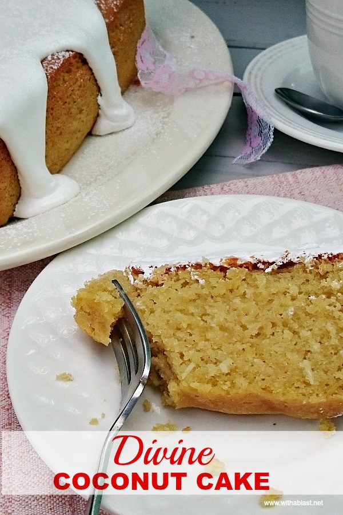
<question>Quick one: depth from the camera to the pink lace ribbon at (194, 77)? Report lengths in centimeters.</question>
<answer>69.3 cm</answer>
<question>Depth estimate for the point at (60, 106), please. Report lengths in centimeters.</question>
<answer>63.1 cm</answer>
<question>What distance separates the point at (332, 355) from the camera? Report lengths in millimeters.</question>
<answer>497 mm</answer>
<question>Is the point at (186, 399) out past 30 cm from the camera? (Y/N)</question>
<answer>Y</answer>
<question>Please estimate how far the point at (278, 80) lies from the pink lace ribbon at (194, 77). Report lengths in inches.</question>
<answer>3.6 in</answer>
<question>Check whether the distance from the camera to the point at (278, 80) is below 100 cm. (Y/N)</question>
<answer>Y</answer>
